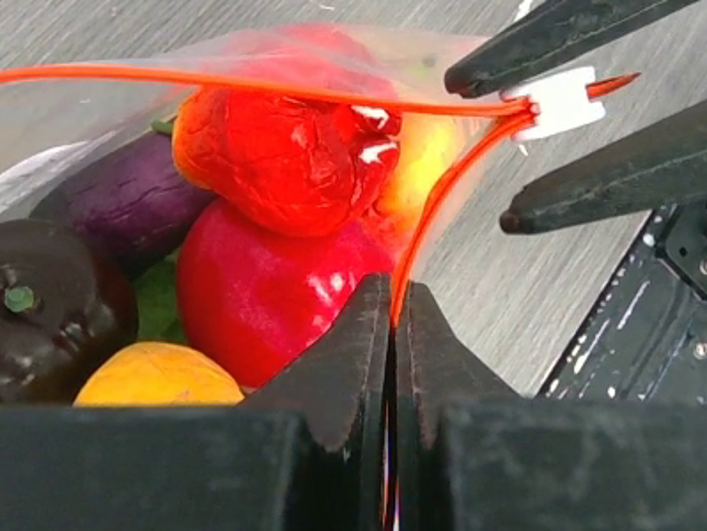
If you stretched a string from pixel x=463, y=75 straight to pixel x=29, y=423, how long would it be? No need to be exact. Say it as you would aloud.
=> Nine centimetres
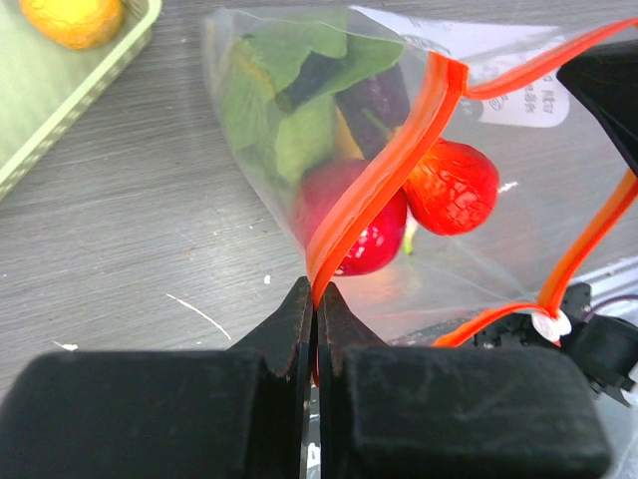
If you stretched a string from pixel x=81, y=94 straight to pixel x=605, y=151, how long would it be? No need to be exact. Say it as you would aloud.
=> Sixty centimetres
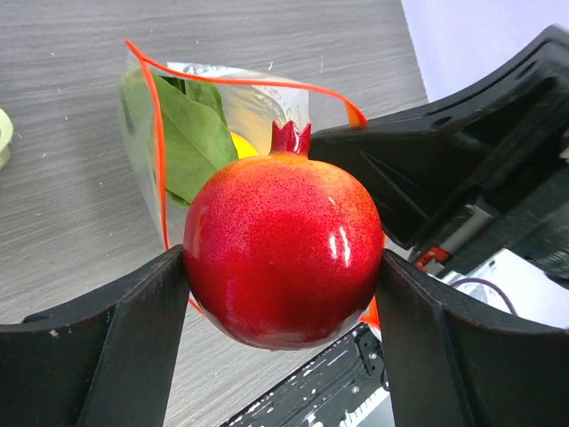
If you stretched a string from pixel x=383, y=98 straight to pixel x=332, y=296, how long would it be? No need to be exact. Say it as you would aloud.
=> Fifty-five centimetres
